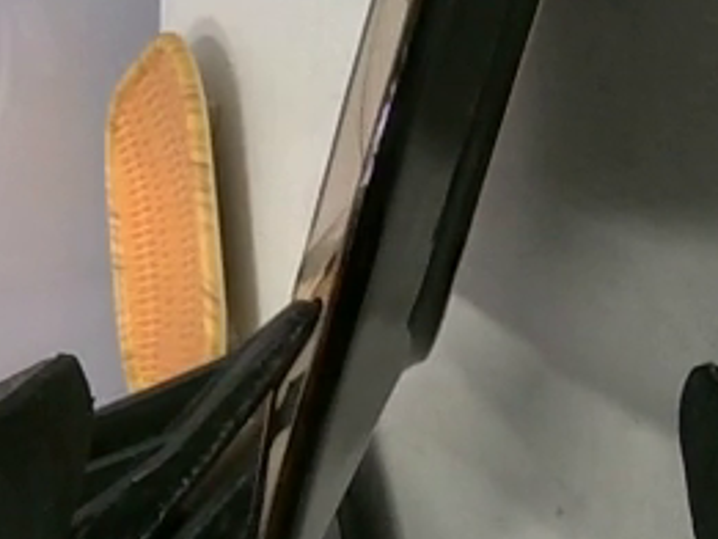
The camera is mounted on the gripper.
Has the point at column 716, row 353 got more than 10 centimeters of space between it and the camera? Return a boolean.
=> true
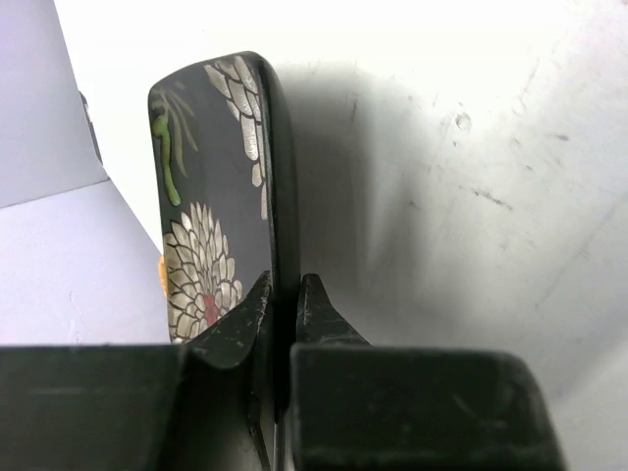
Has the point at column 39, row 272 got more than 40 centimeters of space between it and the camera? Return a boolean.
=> true
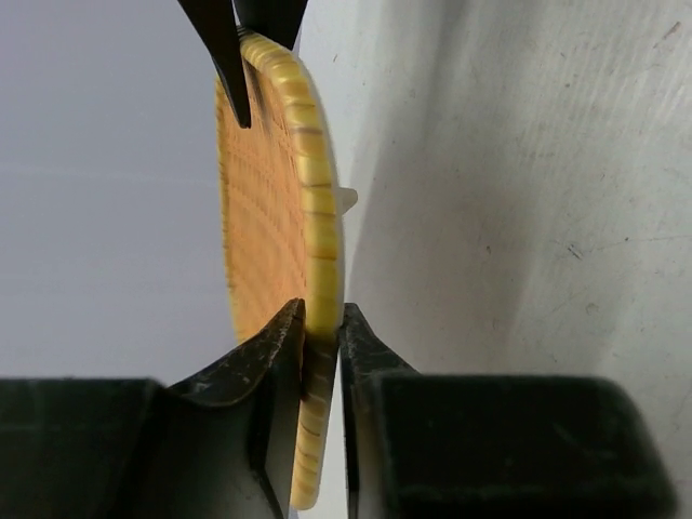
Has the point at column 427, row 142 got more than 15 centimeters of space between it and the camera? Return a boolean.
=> true
